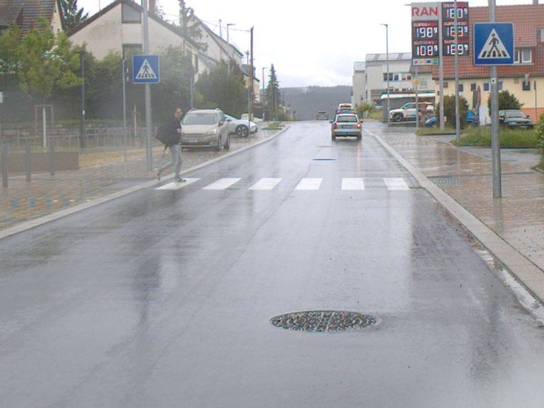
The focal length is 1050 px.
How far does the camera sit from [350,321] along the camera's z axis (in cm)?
796

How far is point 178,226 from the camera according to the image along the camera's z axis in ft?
82.8

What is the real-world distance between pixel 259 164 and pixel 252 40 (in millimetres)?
3381

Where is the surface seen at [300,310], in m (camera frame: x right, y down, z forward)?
(0.23, 0.81, 8.50)

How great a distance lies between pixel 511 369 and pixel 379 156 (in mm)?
4474

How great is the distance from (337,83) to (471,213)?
4721 millimetres

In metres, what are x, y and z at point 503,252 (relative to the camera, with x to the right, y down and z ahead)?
(2.61, 0.54, 11.81)

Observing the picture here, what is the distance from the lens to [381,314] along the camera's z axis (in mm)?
8309

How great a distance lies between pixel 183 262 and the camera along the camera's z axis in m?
29.8

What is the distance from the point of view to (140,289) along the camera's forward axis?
3008 centimetres

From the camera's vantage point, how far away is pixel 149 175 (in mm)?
25028

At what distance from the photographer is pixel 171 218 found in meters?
25.1

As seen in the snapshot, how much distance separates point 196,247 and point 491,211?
14.4m

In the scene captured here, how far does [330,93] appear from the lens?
19.4m

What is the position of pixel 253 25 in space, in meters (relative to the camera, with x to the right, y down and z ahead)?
(-0.55, -4.78, 29.65)

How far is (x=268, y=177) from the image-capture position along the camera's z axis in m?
26.0

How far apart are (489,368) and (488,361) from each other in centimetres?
13
